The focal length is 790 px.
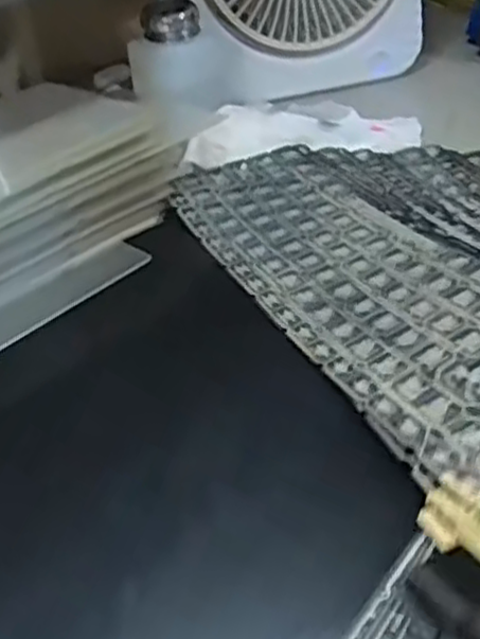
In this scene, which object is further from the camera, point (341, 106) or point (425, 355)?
point (341, 106)

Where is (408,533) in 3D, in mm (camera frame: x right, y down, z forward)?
(60, 75, 281)

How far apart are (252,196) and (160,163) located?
0.063 meters

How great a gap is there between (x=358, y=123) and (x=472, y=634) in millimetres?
417

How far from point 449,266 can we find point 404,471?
0.138m

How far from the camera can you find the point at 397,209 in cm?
46.7

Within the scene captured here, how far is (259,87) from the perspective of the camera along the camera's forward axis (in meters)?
0.617

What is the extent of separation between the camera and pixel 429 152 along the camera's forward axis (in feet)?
1.721

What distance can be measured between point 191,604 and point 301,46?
1.516 ft

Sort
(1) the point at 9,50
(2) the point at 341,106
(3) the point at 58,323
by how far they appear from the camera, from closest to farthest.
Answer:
(3) the point at 58,323, (2) the point at 341,106, (1) the point at 9,50

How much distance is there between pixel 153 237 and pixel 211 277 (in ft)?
0.185

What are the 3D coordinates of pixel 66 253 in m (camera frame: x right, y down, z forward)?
(-0.101, -0.039, 0.462)

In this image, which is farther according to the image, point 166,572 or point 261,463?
point 261,463

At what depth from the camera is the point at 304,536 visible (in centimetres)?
29.9

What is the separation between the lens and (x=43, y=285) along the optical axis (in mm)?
450

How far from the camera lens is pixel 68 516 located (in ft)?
1.061

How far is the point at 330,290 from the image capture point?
41.7 centimetres

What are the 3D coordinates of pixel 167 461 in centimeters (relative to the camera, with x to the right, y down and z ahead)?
(-3.1, 6.1, 34.5)

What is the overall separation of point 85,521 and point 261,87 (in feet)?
1.331

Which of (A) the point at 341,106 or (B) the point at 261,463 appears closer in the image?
(B) the point at 261,463

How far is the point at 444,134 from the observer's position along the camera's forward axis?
1.791ft

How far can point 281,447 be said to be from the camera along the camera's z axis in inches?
13.44

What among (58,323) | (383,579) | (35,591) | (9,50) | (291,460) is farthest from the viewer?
(9,50)
